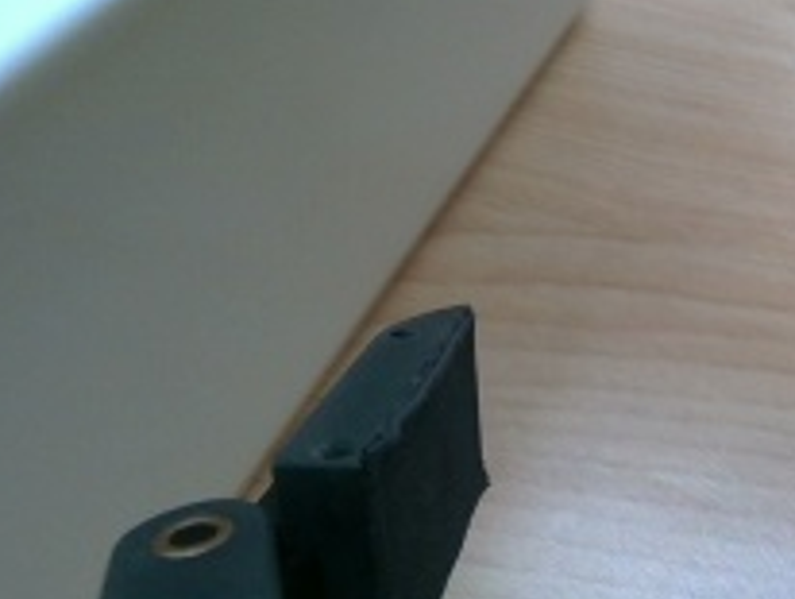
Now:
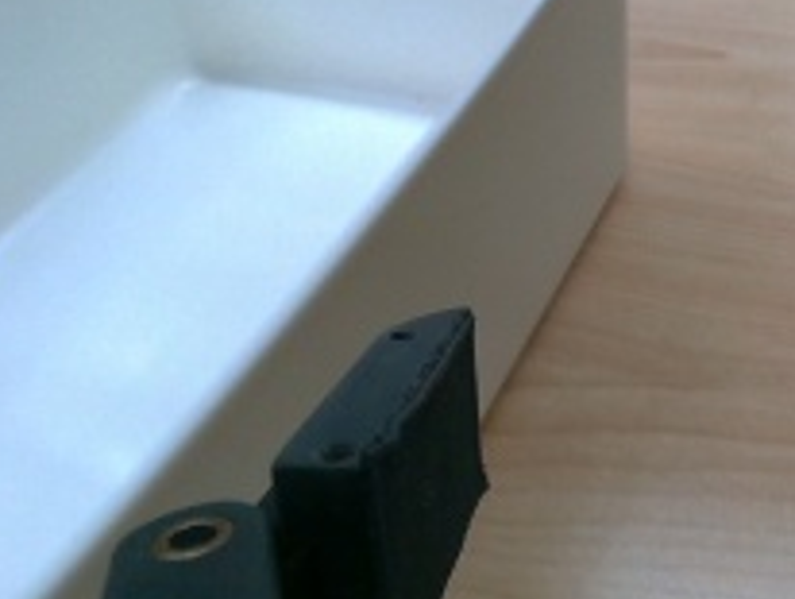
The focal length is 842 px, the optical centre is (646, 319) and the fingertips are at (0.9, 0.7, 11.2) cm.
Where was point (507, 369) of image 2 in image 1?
[433, 211]
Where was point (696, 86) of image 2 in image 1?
out of view
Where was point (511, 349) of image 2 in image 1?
[440, 190]
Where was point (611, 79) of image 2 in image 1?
out of view
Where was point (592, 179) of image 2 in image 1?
[545, 17]
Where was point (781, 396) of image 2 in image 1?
[750, 253]
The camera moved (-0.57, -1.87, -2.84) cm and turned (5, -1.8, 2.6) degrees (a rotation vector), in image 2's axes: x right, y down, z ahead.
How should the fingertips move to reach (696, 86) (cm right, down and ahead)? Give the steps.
In image 1: out of view, so can't triangulate
Estimated depth ≈ 29.9 cm
Right of the camera = (x - centre x) * depth / focal length = (696 - 646) * 29.9 / 842 = 1.8 cm
Down from the camera = (y - centre y) * depth / focal length = (86 - 319) * 29.9 / 842 = -8.3 cm
From the fingertips = (right, down, depth) - fingertips = (1.8, -8.3, 29.9) - (0.9, 0.7, 11.2) = (0.9, -9.0, 18.7) cm
Would closing now pinch that exact spot? no
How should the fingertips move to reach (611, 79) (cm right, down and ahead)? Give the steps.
In image 1: out of view, so can't triangulate
Estimated depth ≈ 22.6 cm
Right of the camera = (x - centre x) * depth / focal length = (611 - 646) * 22.6 / 842 = -0.9 cm
Down from the camera = (y - centre y) * depth / focal length = (79 - 319) * 22.6 / 842 = -6.4 cm
From the fingertips = (right, down, depth) - fingertips = (-0.9, -6.4, 22.6) - (0.9, 0.7, 11.2) = (-1.8, -7.1, 11.4) cm
Would closing now pinch that exact spot? no
